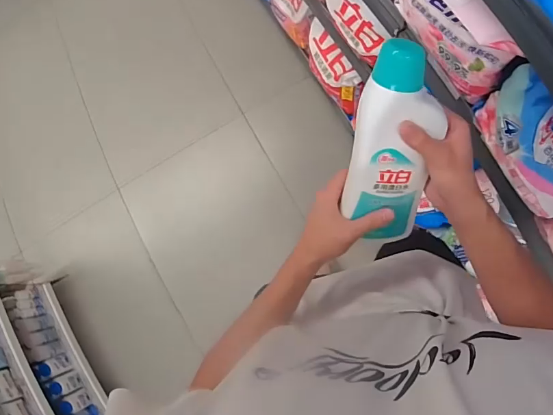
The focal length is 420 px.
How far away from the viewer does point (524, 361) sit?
244 millimetres

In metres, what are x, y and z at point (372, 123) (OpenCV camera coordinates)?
(0.091, -0.079, 0.388)

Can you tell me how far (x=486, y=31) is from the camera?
0.493 meters

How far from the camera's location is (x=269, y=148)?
173.1cm

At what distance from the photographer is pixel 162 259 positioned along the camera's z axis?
167.5 centimetres

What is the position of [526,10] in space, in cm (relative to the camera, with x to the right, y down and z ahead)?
(31.1, -23.3, 40.9)

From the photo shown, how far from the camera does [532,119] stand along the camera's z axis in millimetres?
551

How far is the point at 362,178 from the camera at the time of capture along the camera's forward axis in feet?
1.417

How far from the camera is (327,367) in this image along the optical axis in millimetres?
334

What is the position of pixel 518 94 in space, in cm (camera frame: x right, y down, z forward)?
(38.6, -16.8, 57.0)

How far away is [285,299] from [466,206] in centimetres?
23.4

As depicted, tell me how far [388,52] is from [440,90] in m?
0.493

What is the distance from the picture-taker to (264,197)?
1.672 metres

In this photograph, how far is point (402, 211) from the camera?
1.553 ft
